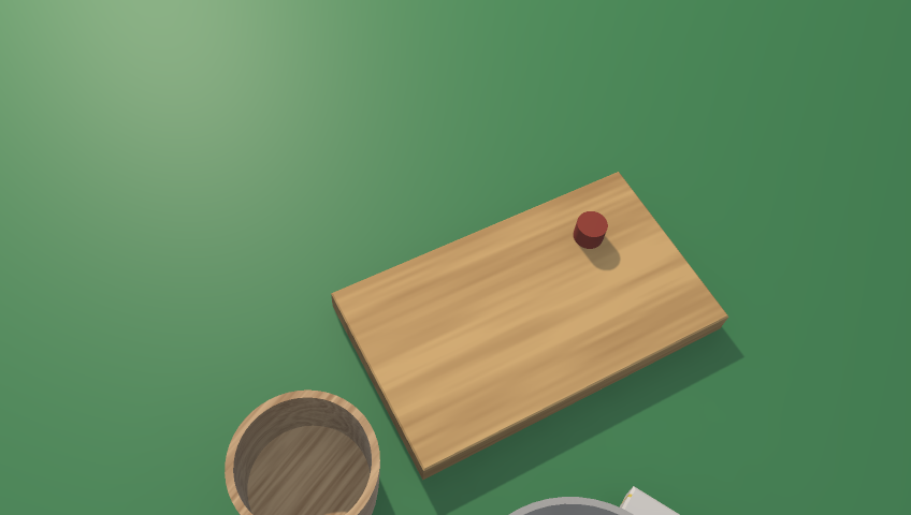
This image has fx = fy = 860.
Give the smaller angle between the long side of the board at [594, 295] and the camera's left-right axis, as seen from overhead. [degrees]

approx. 28°

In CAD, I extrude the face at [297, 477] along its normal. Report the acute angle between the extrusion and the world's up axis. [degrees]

approx. 0°

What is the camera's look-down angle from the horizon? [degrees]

approx. 59°

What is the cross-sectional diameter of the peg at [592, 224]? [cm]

approx. 1.0 cm

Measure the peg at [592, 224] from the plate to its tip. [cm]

approx. 0.7 cm

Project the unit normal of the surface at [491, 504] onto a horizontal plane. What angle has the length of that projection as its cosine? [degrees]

approx. 90°

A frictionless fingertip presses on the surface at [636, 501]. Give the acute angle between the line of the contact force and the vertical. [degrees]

approx. 1°

